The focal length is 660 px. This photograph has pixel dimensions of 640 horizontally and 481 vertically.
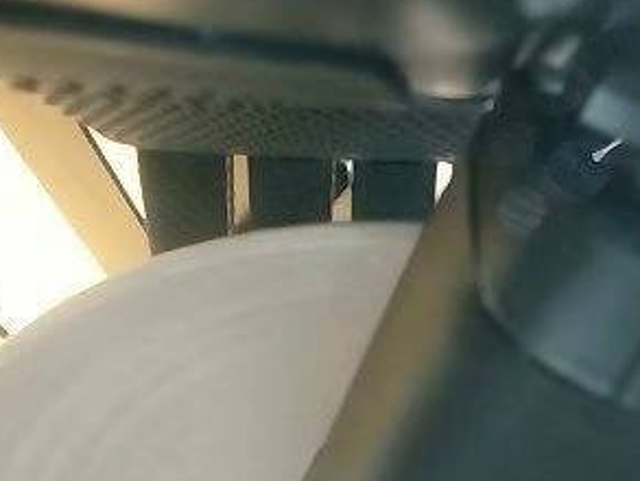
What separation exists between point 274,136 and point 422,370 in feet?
0.10

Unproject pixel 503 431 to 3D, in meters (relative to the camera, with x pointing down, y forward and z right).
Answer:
(0.017, 0.056, 0.016)

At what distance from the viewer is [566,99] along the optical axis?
0.06 metres

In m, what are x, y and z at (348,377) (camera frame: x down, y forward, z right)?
(0.021, 0.098, 0.004)

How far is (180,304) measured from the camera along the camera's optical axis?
94mm

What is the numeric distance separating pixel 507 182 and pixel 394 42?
0.01 meters

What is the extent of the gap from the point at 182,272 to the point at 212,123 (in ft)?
0.09

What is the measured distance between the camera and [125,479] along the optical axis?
108 millimetres

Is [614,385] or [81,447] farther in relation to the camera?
[81,447]

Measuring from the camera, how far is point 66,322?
0.318 feet

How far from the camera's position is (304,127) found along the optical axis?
7.0 cm

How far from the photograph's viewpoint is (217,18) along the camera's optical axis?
5.3 centimetres

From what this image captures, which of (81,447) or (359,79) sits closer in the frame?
(359,79)

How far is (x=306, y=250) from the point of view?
0.289ft

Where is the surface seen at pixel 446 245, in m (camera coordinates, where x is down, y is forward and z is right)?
(0.001, 0.060, 0.012)

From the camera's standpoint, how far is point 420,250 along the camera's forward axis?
66 millimetres

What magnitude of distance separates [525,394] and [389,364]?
0.01m

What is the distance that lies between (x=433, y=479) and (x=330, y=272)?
0.04 m

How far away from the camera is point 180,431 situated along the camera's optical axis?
0.341 ft
